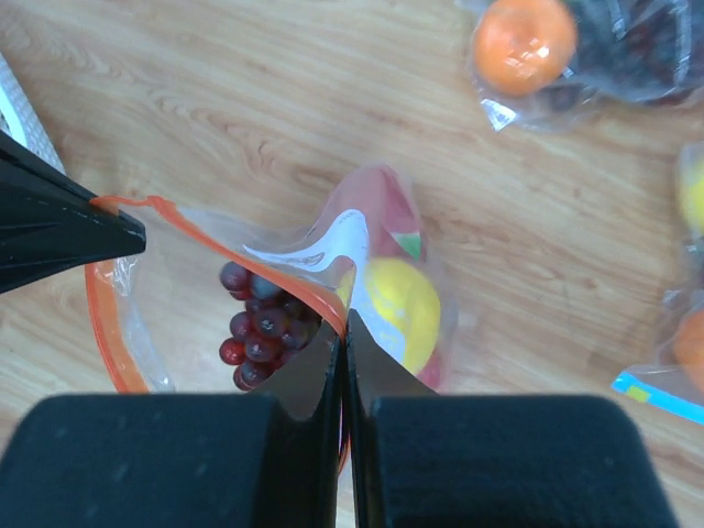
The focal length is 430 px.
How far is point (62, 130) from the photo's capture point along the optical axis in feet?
1.368

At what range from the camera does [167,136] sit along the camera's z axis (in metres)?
0.411

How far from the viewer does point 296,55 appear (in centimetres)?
41.5

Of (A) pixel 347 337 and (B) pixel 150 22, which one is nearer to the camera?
(A) pixel 347 337

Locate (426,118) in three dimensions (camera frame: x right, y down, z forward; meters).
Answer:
(0.075, -0.136, 0.401)

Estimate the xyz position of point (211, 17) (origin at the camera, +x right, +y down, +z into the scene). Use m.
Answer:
(-0.136, -0.247, 0.424)

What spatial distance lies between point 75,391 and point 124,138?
0.243 m

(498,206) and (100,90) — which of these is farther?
(100,90)

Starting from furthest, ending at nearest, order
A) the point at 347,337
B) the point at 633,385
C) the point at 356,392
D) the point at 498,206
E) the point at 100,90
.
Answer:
the point at 100,90
the point at 498,206
the point at 633,385
the point at 347,337
the point at 356,392

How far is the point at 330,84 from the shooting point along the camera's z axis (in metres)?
0.410

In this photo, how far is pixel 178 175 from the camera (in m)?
0.406

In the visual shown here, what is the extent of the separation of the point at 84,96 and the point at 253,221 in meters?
0.218

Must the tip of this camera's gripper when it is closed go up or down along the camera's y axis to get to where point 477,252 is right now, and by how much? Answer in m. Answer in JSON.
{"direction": "up", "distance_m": 0.029}

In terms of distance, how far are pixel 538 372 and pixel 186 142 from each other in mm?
388

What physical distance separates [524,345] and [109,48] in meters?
0.493

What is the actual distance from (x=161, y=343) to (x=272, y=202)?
0.164 meters

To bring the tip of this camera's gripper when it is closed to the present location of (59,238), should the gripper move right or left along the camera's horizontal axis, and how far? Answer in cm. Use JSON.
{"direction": "left", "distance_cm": 11.5}

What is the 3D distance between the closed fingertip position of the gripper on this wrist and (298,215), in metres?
0.259

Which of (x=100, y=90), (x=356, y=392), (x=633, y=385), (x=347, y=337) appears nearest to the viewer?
(x=356, y=392)

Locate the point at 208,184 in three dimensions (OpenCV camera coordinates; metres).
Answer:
(-0.132, -0.074, 0.404)

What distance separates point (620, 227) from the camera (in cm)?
38.1

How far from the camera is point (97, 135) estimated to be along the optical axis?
0.415 meters

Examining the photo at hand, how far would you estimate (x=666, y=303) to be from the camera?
1.207 ft

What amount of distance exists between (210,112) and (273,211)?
11.8 centimetres

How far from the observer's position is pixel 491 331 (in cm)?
37.6

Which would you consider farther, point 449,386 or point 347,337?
point 449,386

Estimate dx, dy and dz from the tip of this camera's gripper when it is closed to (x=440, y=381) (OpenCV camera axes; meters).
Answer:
(0.082, 0.083, 0.221)
